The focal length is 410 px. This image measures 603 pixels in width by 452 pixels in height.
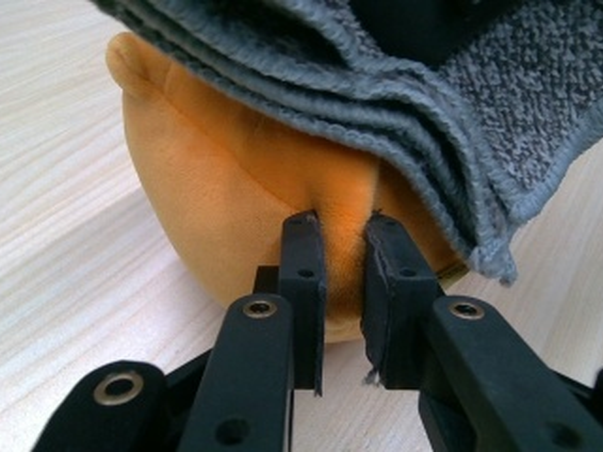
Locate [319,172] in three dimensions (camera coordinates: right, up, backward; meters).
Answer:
(0.004, 0.013, -0.097)

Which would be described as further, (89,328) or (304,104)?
(89,328)

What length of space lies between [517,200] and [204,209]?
0.093 m

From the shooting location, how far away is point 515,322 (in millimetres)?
181

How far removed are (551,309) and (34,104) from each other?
31.2 centimetres

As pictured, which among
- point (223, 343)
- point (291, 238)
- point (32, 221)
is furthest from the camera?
point (32, 221)

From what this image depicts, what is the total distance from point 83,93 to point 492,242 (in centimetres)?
26.3

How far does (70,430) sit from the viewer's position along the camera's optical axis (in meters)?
0.050

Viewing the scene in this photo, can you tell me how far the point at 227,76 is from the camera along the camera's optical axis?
3.97 inches

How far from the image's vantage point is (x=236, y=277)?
12.3 centimetres

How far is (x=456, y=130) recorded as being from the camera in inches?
3.99

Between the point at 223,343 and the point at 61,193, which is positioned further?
the point at 61,193

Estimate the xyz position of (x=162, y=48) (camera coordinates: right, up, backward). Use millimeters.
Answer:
(-28, 37, -83)

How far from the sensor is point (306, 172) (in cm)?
9.9

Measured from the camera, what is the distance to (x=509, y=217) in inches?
4.45

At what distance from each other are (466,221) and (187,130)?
3.28 inches

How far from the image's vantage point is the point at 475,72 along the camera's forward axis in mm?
103

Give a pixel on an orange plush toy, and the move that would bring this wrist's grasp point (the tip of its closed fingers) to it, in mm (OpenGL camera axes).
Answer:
(253, 189), offset (-25, 17, -9)
